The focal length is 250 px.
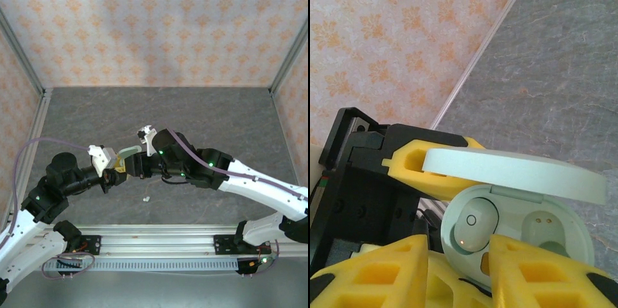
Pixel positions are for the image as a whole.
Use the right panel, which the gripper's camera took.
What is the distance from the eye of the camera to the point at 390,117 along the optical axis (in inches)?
25.06

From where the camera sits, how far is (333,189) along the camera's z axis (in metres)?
0.117

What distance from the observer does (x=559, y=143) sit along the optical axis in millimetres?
417

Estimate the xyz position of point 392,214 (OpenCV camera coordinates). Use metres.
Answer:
(-0.042, 0.036, 0.148)

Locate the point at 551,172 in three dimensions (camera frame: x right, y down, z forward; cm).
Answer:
(2.2, 0.5, 6.4)

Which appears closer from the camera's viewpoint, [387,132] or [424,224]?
[387,132]

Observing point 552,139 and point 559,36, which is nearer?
point 552,139

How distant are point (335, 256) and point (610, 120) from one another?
400 millimetres

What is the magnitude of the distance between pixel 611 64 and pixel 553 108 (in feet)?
0.363

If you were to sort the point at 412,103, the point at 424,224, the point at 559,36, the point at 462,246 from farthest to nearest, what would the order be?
the point at 412,103 > the point at 559,36 > the point at 424,224 > the point at 462,246

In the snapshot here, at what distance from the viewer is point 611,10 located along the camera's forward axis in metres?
0.440

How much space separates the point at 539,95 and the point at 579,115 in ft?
0.293

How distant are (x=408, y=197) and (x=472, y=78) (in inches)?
19.50

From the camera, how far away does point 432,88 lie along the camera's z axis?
0.674 metres

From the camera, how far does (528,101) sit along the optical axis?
48.4cm

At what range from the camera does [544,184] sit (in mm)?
63

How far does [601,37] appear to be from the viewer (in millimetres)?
436

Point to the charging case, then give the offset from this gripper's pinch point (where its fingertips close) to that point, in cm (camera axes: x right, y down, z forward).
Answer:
[577,238], offset (4.1, -0.5, -0.7)
